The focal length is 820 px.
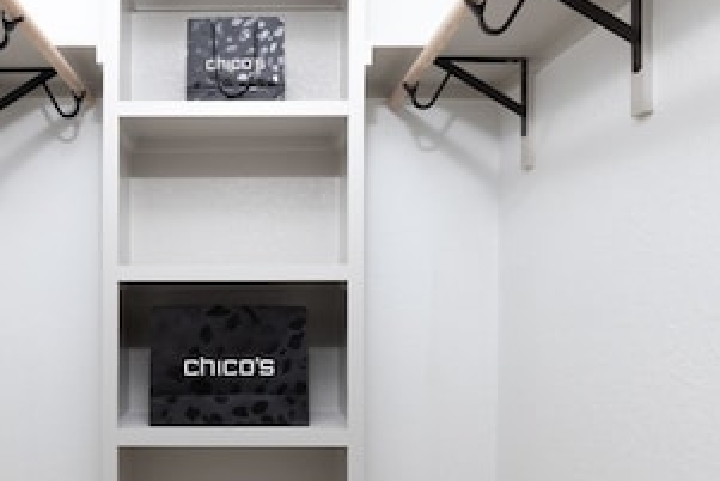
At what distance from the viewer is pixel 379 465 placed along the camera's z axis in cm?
198

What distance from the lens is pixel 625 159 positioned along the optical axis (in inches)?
54.7

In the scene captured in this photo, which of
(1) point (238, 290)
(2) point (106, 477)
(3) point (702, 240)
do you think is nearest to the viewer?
(3) point (702, 240)

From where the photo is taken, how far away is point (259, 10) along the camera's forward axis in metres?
1.98

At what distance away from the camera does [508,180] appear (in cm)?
201

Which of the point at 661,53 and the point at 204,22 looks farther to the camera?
the point at 204,22

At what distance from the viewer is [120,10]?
170cm

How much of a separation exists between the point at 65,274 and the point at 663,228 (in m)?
1.30

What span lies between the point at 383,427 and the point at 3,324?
95 centimetres

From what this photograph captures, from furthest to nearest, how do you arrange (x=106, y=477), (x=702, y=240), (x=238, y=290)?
(x=238, y=290), (x=106, y=477), (x=702, y=240)

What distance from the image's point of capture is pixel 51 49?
4.98ft

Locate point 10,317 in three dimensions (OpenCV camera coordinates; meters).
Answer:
(-0.83, 0.18, 1.86)

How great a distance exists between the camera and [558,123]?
171 centimetres

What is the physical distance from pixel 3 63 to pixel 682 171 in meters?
1.36

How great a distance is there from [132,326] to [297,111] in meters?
0.66

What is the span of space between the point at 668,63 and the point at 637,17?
10 cm

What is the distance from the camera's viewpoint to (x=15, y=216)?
1.88 metres

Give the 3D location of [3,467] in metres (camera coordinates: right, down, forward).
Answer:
(-0.85, 0.54, 1.83)

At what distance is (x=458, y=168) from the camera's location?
2063mm

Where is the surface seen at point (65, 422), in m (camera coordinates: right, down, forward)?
(-0.70, 0.43, 1.86)

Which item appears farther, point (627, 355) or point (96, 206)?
point (96, 206)

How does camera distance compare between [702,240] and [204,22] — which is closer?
[702,240]

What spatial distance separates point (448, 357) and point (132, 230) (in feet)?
2.69
